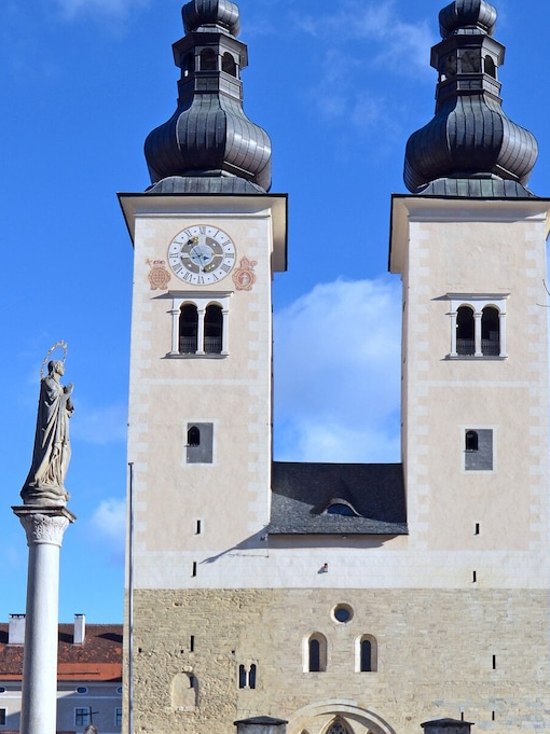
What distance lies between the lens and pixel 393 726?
33.6 metres

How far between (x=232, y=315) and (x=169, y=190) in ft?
11.9

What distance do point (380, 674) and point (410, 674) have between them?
705 mm

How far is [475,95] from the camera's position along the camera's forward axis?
125 ft

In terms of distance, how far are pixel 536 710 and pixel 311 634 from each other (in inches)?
216

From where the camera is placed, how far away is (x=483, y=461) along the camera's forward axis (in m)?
35.1

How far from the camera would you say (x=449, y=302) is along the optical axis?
1426 inches

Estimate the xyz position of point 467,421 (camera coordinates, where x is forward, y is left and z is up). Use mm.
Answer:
(35364, -4670, -1331)

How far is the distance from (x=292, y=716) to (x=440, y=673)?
11.8 feet

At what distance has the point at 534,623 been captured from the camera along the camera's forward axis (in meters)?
33.7

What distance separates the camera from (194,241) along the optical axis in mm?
36669

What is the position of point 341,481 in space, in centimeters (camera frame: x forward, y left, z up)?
(3662, -166, -287)

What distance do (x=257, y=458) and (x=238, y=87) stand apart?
10.3 metres

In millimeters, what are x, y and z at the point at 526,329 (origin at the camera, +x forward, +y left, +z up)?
(36034, -6218, 935)

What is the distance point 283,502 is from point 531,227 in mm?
9269

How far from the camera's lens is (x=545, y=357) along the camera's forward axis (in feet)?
118

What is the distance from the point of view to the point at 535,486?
34803mm

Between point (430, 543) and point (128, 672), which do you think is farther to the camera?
point (430, 543)

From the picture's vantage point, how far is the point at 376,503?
35635 millimetres

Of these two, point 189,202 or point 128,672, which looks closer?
point 128,672
